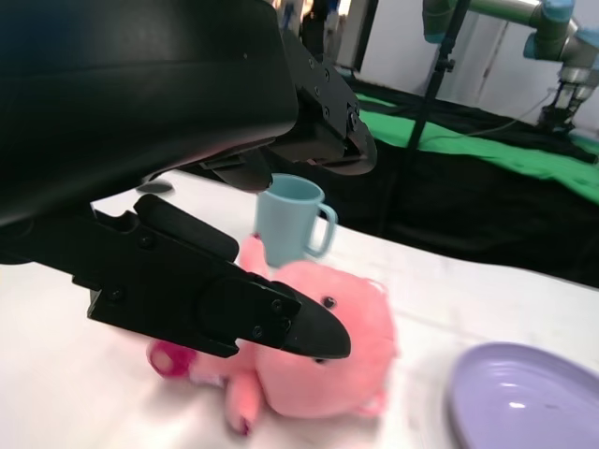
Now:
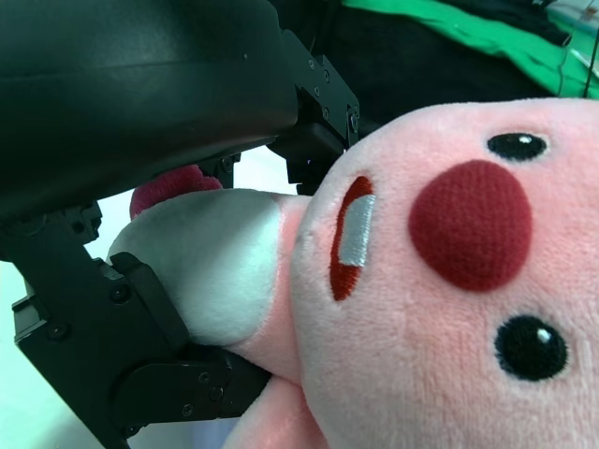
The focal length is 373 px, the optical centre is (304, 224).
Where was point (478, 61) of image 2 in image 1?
[533, 184]
